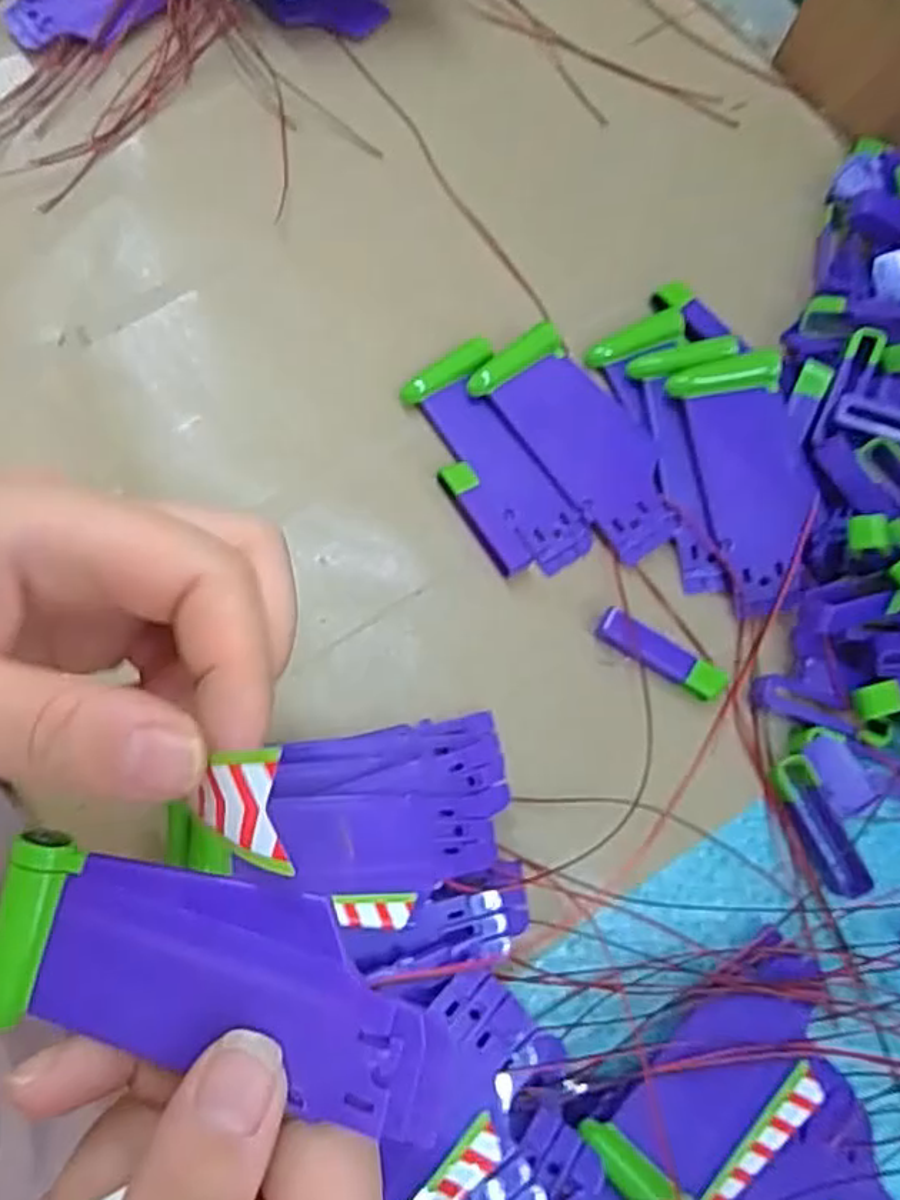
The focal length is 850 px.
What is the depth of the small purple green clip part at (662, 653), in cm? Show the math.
Endpoints: (599, 617), (725, 692)
Actual span ~ 5.0 cm
Span in the image = sqrt((725 - 599)**2 + (692 - 617)**2) = 147 px
Depth = focal length * actual span / span in the image = 850 * 5.0 / 147 = 28.9 cm
